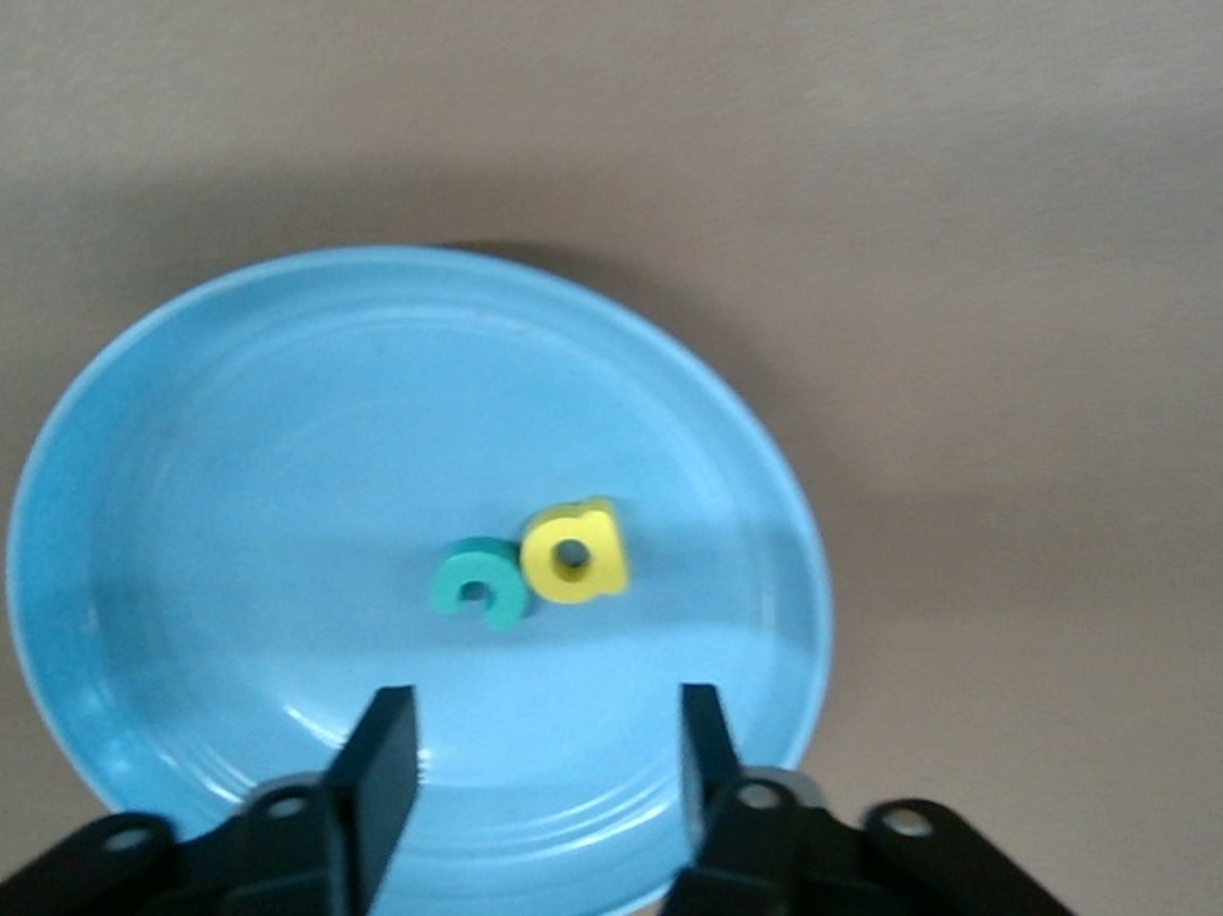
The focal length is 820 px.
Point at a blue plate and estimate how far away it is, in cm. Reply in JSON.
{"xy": [236, 474], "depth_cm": 20.5}
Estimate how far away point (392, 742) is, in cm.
14.0
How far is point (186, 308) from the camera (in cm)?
17.0
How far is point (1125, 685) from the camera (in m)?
0.230
